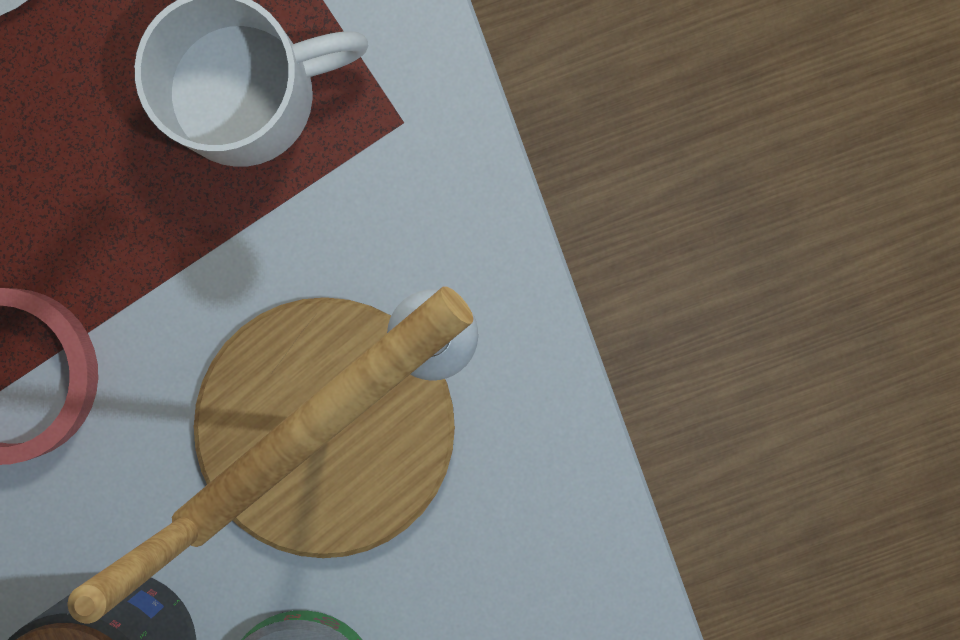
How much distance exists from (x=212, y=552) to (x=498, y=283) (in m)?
0.22

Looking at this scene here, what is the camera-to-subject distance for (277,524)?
83.2 centimetres

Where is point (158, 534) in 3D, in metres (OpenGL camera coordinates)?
(-0.085, -0.057, -0.406)

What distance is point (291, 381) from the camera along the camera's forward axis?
0.83 metres

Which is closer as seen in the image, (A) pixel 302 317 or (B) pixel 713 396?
(A) pixel 302 317

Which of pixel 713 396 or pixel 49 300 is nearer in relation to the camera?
pixel 49 300

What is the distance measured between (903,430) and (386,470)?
2.562 feet

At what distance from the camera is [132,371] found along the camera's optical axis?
0.85 meters

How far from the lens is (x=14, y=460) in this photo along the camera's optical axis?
0.82 m

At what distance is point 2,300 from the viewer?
2.693 ft

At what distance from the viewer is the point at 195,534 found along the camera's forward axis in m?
0.43

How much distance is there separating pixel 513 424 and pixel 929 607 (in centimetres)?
77.6

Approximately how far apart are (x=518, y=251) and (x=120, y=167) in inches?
8.81

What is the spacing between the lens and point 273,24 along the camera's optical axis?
0.76 m

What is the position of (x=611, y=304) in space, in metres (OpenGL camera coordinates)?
(0.125, 0.015, -1.465)

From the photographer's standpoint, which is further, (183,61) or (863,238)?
(863,238)

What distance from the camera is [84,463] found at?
0.85 meters

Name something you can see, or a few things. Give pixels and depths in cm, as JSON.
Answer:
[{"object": "mug", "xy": [233, 78], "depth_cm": 84.0}]
